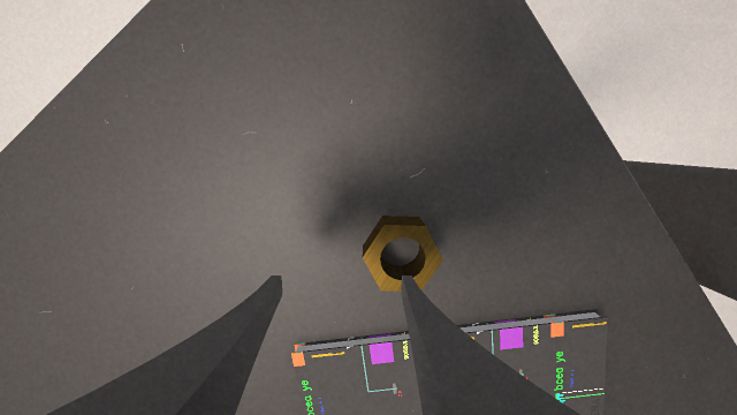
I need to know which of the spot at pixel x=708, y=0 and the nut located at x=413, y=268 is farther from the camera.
the spot at pixel x=708, y=0

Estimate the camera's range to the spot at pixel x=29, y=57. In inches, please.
37.0 inches

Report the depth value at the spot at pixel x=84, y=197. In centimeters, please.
18.1 centimeters

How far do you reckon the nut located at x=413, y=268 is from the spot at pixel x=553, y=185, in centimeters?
9.5 centimeters

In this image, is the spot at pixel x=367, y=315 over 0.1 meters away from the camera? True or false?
true

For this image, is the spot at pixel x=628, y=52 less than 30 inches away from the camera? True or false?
false

